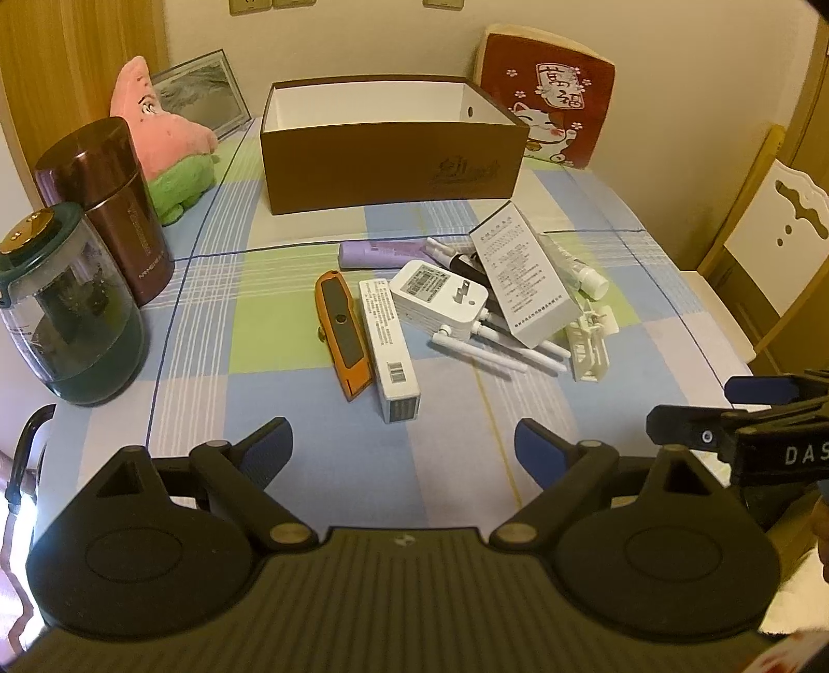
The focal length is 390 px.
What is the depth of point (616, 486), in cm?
8.1
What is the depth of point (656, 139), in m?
0.897
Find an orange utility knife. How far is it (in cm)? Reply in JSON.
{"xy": [345, 334], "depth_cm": 33.1}
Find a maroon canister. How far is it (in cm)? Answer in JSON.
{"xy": [112, 207], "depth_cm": 27.0}
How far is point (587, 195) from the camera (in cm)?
57.0
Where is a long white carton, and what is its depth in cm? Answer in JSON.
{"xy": [390, 350], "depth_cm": 29.8}
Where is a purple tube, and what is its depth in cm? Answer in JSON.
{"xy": [381, 254], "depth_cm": 40.4}
